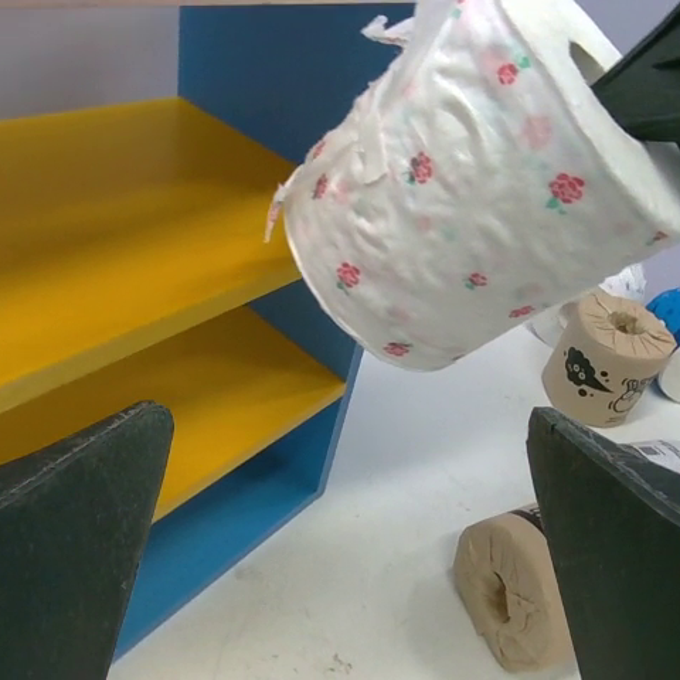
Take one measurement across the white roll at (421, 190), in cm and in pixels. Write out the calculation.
Real span ≈ 11.6 cm
Edges: (297, 259), (593, 96)
Span in the image = sqrt((593 - 297)^2 + (259 - 96)^2) = 338 px
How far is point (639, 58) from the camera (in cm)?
20.3
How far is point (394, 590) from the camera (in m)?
0.483
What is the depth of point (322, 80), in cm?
35.2
